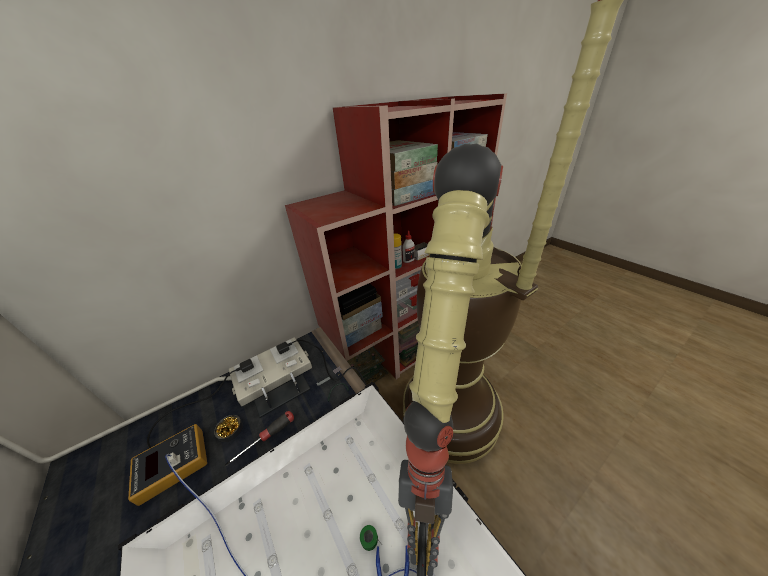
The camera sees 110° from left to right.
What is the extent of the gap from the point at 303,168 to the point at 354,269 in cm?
50.9

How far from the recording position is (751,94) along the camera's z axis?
5.763ft

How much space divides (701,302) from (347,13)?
10.546ft

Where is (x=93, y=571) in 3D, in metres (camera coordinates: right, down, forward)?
(-0.631, 0.616, 0.588)

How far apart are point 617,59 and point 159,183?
3.29 m

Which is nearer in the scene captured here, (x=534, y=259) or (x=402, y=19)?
(x=534, y=259)

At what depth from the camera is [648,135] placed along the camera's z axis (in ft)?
7.22

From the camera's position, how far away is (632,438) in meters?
1.43

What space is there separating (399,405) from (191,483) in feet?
3.73

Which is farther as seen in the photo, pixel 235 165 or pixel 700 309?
pixel 700 309

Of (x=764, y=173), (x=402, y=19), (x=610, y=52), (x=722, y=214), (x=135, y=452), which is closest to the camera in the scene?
(x=135, y=452)

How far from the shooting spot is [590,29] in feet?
1.71

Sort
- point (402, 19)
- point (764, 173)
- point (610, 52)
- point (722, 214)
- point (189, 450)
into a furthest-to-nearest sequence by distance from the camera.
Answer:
point (610, 52) > point (722, 214) > point (764, 173) > point (402, 19) > point (189, 450)

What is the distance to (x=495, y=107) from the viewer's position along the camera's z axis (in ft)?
4.23

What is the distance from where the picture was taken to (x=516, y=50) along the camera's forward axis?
63.80 inches

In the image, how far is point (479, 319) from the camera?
89.6 centimetres

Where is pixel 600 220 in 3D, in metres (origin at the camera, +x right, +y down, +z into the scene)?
(2.150, -0.670, 2.689)

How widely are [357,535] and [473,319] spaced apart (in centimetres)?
63.7

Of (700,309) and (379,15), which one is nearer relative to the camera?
(379,15)

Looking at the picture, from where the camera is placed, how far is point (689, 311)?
2.15 m

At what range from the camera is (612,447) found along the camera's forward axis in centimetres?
139.7

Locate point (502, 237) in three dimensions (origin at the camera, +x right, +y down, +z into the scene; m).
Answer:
(1.093, -0.466, 2.498)

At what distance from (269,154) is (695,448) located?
2.47m
